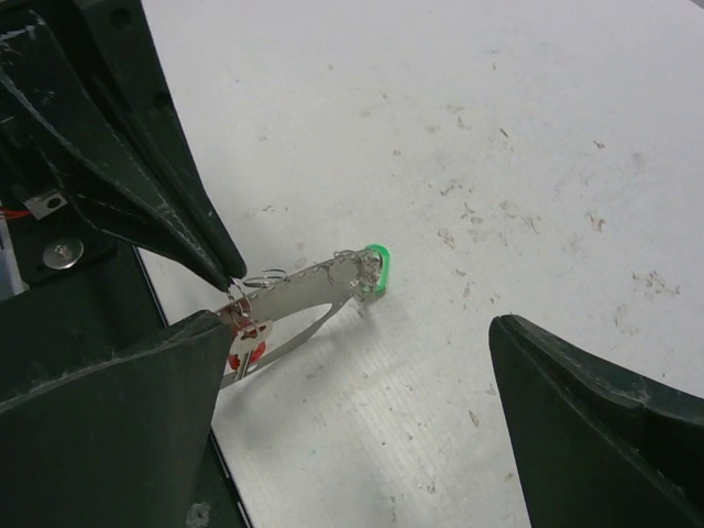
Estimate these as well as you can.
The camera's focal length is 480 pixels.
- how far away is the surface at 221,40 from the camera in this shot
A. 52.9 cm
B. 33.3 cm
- A.
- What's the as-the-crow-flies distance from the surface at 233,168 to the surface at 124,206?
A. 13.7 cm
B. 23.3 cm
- B.
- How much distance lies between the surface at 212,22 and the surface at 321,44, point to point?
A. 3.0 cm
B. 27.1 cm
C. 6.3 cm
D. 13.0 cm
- D.
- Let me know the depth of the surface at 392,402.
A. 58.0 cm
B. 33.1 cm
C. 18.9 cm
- B.
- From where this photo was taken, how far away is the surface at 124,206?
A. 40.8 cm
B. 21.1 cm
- B.
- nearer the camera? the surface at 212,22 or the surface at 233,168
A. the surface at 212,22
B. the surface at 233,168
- B.
